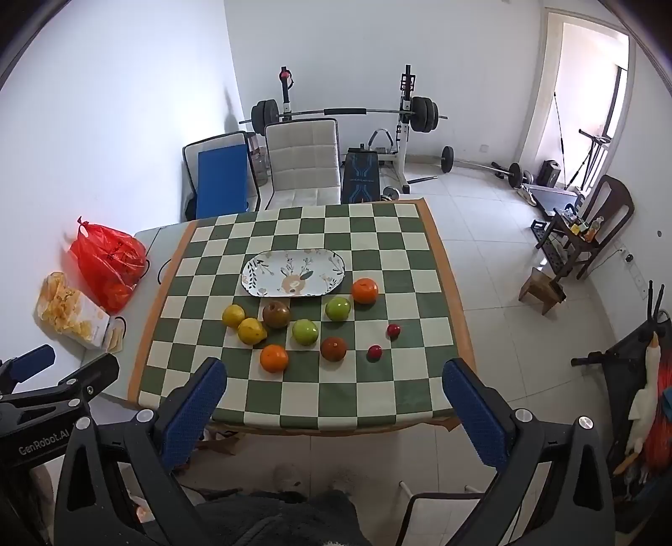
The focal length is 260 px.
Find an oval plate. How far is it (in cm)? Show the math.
Location: (292, 273)
Opposite edges: (241, 275), (345, 271)
Size in pixels = √((345 - 241)² + (275 - 271)²) = 104 px
Real size ≈ 27.7 cm
Depth = focal length · real size / size in pixels = 260 · 27.7 / 104 = 69.2 cm
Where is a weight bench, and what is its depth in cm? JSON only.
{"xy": [360, 177], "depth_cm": 190.6}
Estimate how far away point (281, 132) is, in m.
1.183
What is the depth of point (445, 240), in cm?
172.6
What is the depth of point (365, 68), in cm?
163.2
